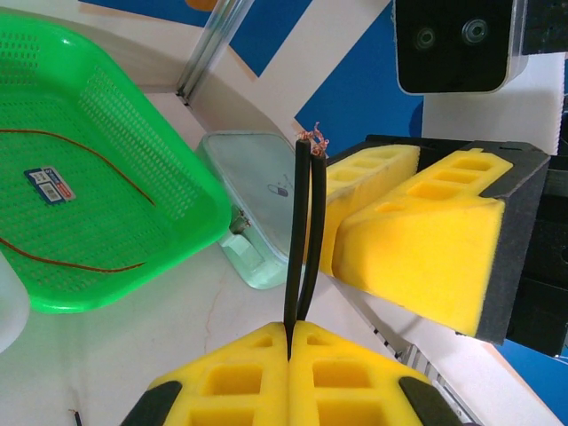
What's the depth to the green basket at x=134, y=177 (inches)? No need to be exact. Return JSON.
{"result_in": 20}
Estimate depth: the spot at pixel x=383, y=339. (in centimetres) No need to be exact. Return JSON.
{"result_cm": 68}
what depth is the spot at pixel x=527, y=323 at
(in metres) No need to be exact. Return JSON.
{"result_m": 0.12}
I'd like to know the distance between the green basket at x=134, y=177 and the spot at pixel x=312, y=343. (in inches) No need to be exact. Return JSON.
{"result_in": 19}
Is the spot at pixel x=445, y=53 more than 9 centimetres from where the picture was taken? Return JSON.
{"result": true}
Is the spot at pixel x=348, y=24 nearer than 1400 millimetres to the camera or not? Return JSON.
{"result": true}
